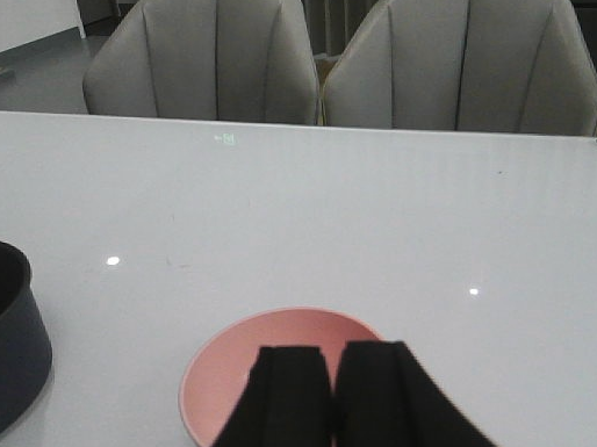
Query: Need depth of the surface at column 247, row 372 from the camera. No need to be exact.
Result: 15 in
Query: Need depth of the surface at column 401, row 379 from the camera. No need to be exact.
Result: 4 in
Query: Need depth of the surface at column 220, row 12 from the camera. No need to be exact.
Result: 47 in
Query: Need depth of the surface at column 67, row 145 from the camera. No need to be exact.
Result: 35 in
